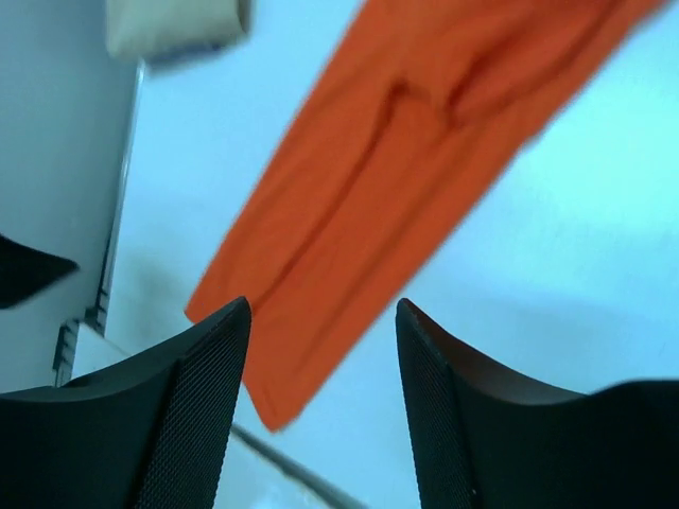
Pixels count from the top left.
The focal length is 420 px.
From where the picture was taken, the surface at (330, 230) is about 40.4 cm away.
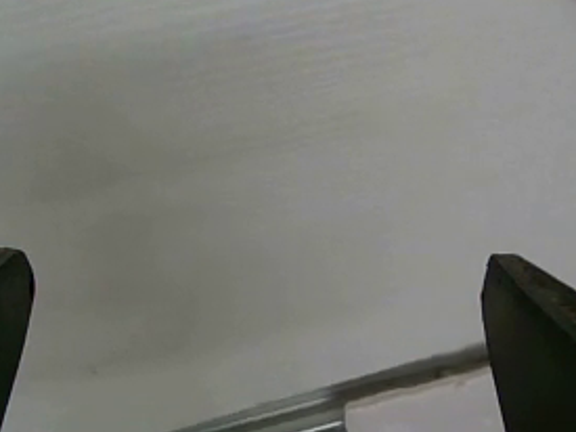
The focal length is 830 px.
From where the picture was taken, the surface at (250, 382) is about 39.5 cm away.
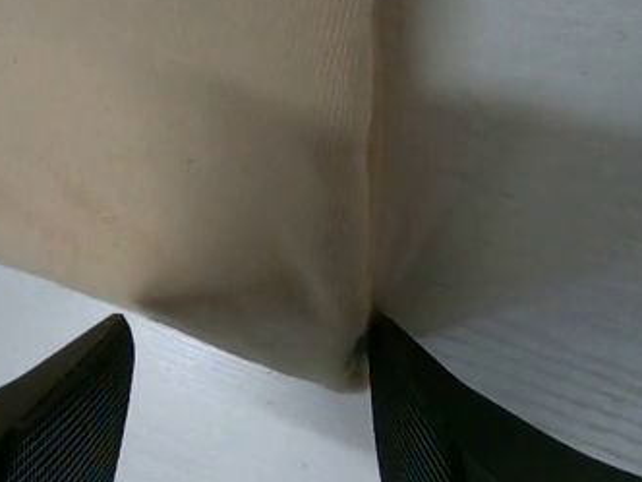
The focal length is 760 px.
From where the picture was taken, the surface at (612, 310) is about 11.7 cm away.
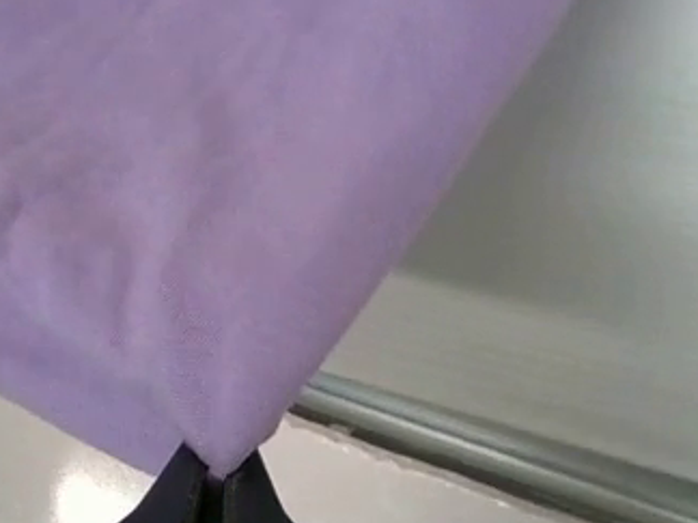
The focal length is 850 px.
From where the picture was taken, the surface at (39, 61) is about 21.2 cm away.
